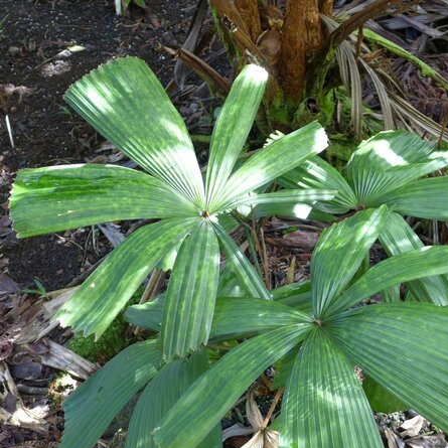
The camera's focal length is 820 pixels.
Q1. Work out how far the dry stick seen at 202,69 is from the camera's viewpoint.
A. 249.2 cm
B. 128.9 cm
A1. A

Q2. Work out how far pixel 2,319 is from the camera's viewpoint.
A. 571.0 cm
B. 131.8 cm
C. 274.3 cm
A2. C

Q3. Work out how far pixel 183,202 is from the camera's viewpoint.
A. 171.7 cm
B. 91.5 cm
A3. A

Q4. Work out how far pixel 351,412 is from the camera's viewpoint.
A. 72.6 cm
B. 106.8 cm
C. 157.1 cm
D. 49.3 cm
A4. C

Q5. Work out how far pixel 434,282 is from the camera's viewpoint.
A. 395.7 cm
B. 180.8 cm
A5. B

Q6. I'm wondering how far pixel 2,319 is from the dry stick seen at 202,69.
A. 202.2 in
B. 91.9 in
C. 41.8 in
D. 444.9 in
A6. C

